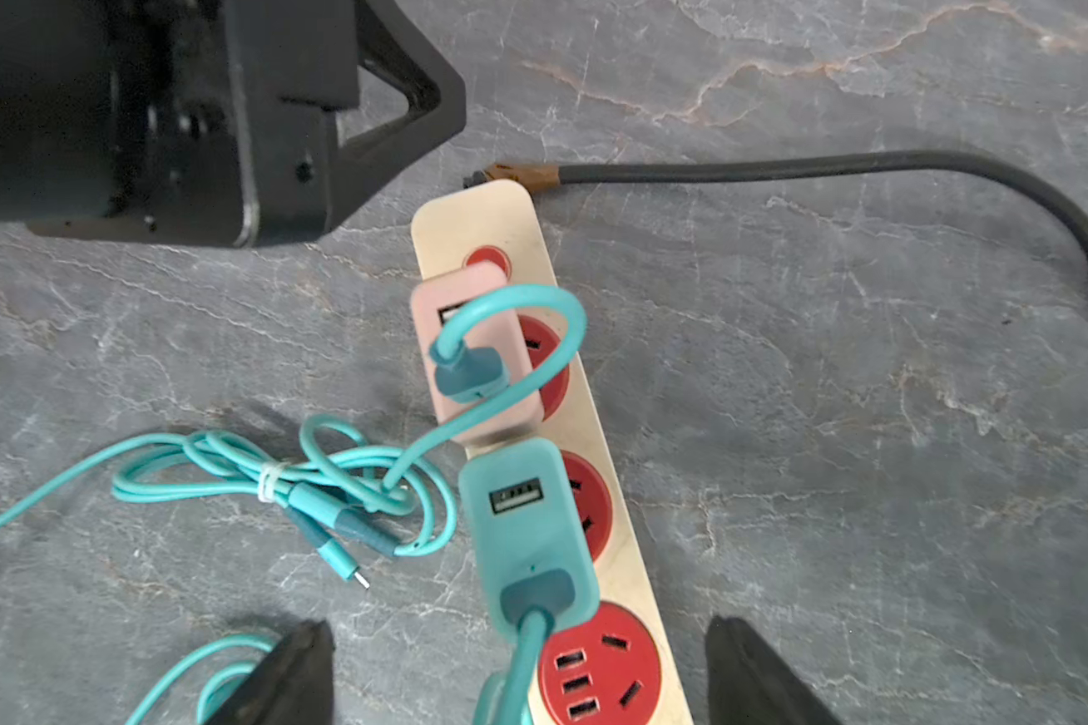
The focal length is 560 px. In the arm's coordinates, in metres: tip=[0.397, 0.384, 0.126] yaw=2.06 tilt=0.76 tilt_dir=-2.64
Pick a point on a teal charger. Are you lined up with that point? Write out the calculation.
Teal charger: at (533, 561)
Spot straight below the gripper: (522, 615)
Offset right in the picture ≈ 0.003 m
Offset up in the picture ≈ 0.011 m
Picture right, in the arm's axes = (cos(yaw), sin(yaw)) = (cos(2.06), sin(2.06)) = (-0.470, 0.883)
Picture up, in the arm's axes = (-sin(yaw), cos(yaw)) = (-0.883, -0.470)
Move = offset right × picture right + offset up × picture up = 0.003 × (-0.470, 0.883) + 0.011 × (-0.883, -0.470) = (-0.011, -0.003) m
Goal = tip + move = (0.397, 0.384) + (-0.011, -0.003) = (0.386, 0.381) m
Distance to move = √((-0.011)² + (-0.003)²) = 0.011 m
Lined up (within 0.02 m)? 0.011 < 0.02, so yes
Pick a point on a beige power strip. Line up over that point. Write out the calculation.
Beige power strip: at (478, 218)
Spot straight below the gripper: (522, 615)
Offset right in the picture ≈ -0.017 m
Offset up in the picture ≈ 0.117 m
Picture right, in the arm's axes = (cos(yaw), sin(yaw)) = (cos(2.06), sin(2.06)) = (-0.470, 0.883)
Picture up, in the arm's axes = (-sin(yaw), cos(yaw)) = (-0.883, -0.470)
Move = offset right × picture right + offset up × picture up = -0.017 × (-0.470, 0.883) + 0.117 × (-0.883, -0.470) = (-0.095, -0.070) m
Goal = tip + move = (0.397, 0.384) + (-0.095, -0.070) = (0.302, 0.314) m
Distance to move = √((-0.095)² + (-0.070)²) = 0.118 m
Lined up already (within 0.02 m)? 0.118 ≥ 0.02, so no
